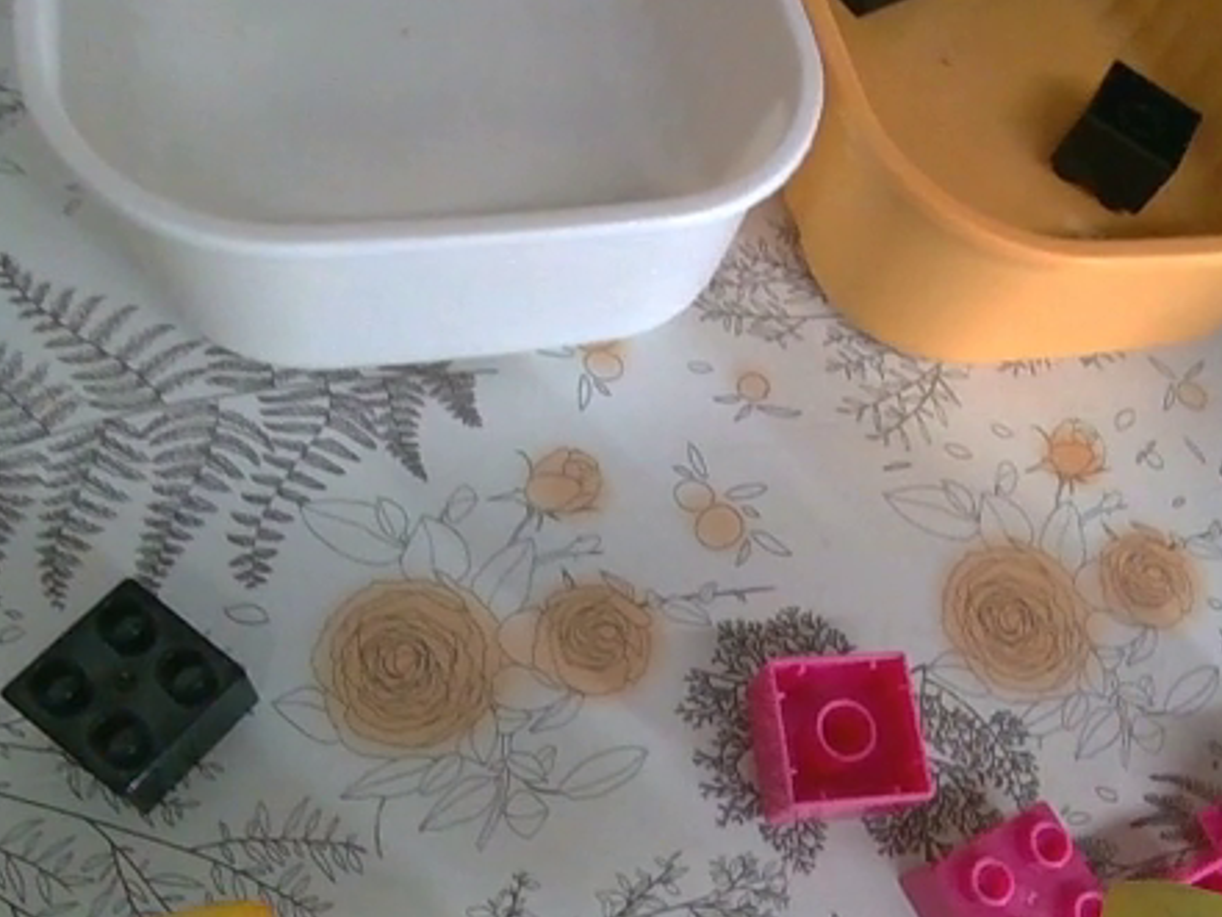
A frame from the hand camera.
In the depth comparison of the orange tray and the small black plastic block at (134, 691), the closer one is the small black plastic block.
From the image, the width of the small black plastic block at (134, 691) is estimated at 3.5 centimetres.
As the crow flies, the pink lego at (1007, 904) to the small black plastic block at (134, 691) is 17.7 centimetres.
